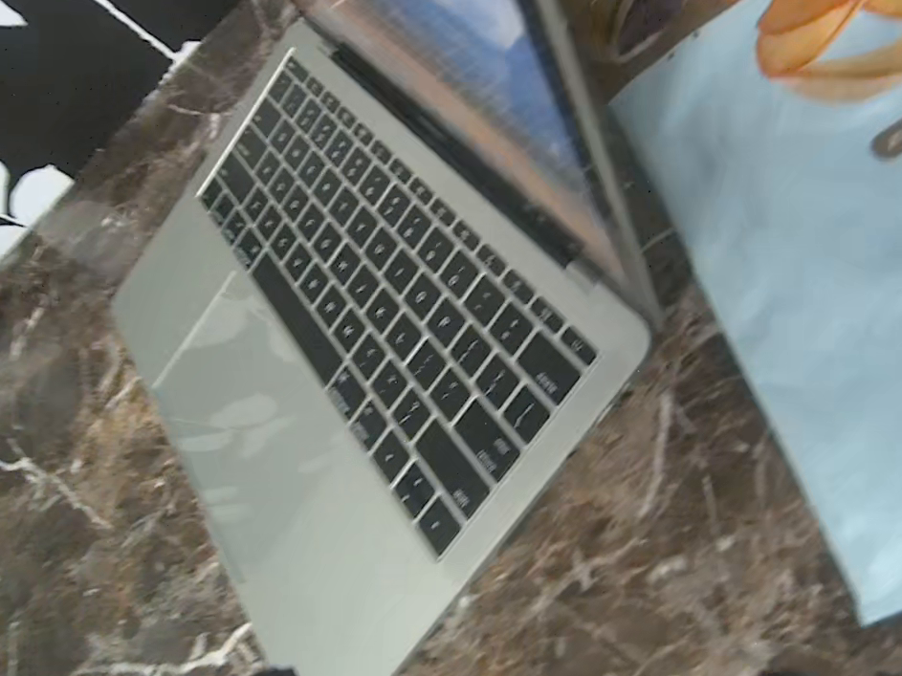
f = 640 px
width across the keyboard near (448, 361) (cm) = 10.1
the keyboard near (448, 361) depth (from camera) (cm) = 28.0
